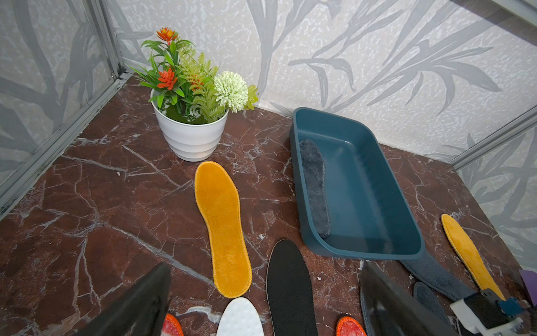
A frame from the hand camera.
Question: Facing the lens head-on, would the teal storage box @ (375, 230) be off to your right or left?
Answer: left

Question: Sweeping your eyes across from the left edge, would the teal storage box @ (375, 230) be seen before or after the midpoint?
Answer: after

